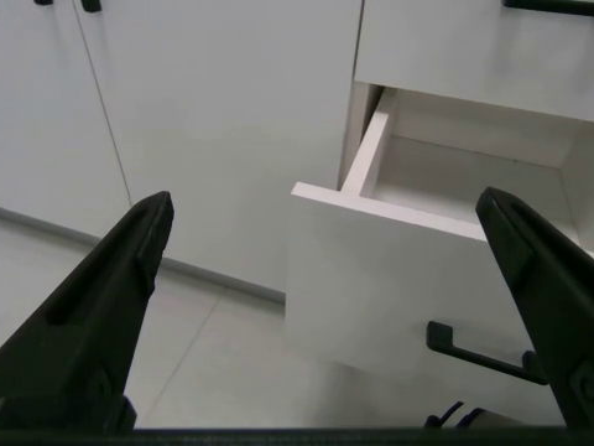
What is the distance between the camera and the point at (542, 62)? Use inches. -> About 16 in.
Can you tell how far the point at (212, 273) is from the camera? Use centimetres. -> About 85 cm.
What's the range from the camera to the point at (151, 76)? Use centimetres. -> About 57 cm.
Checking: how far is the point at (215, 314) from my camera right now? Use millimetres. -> About 818 mm.
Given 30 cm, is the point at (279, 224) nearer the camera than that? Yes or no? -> No.
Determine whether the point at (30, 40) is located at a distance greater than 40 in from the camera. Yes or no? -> No.
